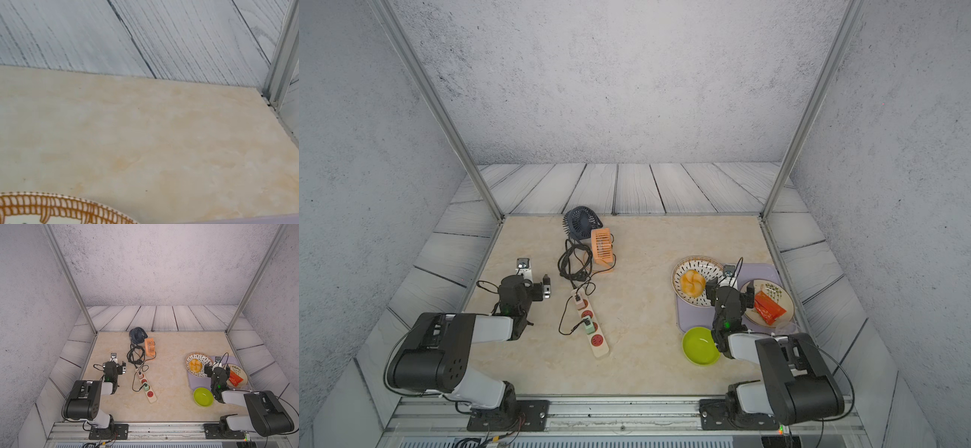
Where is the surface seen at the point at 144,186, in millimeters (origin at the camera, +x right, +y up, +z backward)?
(-4, -64, -276)

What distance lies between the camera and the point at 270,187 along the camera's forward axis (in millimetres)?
289

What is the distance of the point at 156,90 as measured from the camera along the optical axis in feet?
1.392

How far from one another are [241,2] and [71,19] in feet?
0.734

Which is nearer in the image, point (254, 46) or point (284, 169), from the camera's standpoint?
point (284, 169)

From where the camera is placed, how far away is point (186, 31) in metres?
0.448

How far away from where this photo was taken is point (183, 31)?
0.448m

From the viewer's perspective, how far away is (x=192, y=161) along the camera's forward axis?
0.312 meters

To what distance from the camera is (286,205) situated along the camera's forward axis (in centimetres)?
27.0

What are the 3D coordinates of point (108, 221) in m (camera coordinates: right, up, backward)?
(-0.026, -0.066, -0.196)

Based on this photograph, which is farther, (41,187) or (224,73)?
(224,73)

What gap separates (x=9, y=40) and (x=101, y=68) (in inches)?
4.03

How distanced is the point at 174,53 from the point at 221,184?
225 mm

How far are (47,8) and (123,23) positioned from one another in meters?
0.085

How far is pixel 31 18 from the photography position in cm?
42.8

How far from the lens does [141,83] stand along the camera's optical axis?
1.429 feet

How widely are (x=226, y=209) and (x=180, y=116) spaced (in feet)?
0.485

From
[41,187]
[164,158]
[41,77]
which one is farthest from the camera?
[41,77]

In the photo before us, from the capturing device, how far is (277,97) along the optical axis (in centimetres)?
47.5

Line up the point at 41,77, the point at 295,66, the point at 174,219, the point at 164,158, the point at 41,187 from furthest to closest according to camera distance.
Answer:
the point at 295,66 → the point at 41,77 → the point at 164,158 → the point at 41,187 → the point at 174,219

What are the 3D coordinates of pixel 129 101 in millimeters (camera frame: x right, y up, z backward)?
(-21, 9, -397)

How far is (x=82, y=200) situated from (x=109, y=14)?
11.16 inches
